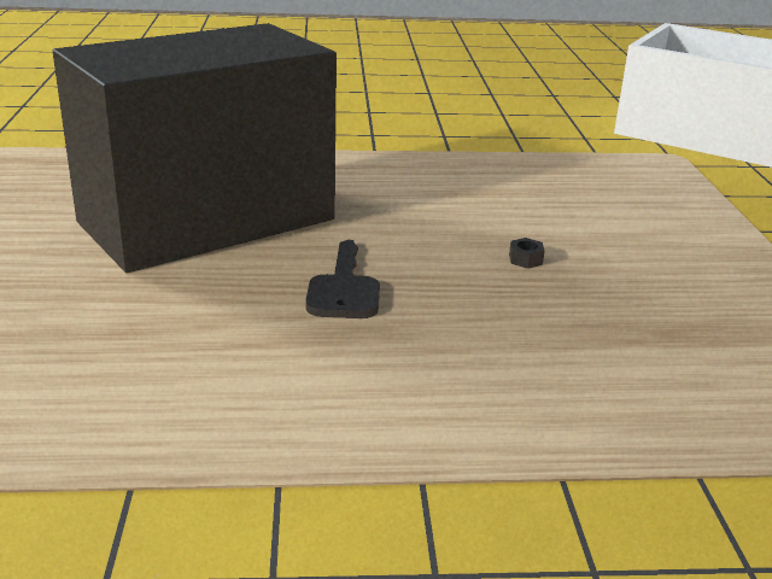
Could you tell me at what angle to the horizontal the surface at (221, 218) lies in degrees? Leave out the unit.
90
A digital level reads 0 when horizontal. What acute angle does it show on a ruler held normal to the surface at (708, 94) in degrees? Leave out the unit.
0
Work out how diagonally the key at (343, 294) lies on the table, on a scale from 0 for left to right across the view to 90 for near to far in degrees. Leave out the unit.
88
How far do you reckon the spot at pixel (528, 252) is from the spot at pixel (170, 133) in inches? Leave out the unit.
5.7
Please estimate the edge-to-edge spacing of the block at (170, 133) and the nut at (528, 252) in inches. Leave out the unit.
3.1
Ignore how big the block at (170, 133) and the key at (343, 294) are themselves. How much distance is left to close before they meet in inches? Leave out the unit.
0.9
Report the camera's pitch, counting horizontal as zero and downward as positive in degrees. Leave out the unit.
29
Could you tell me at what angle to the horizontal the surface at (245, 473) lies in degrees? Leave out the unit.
0
